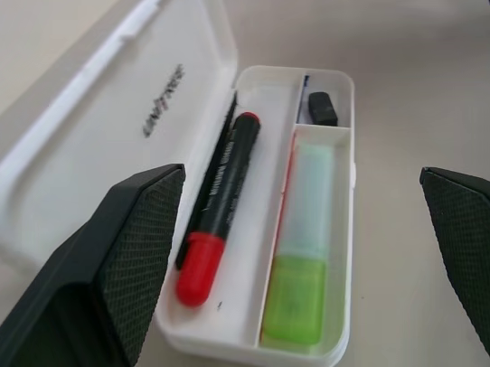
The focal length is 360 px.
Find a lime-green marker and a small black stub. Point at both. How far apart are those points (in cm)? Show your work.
Lime-green marker: pixel (302, 273), depth ≈ 15.0 cm
Small black stub: pixel (323, 109), depth ≈ 21.8 cm
Offset across the image ≈ 8.0 cm
Depth offset = 21.8 - 15.0 = 6.8 cm
Distance = sqrt(offset across the image^2 + depth offset^2) = sqrt(8.0^2 + 6.8^2) = 10.5 cm
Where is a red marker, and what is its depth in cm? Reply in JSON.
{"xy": [217, 198], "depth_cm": 17.1}
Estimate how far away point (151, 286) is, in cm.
7.7
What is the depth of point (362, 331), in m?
0.141
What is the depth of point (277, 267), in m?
0.153
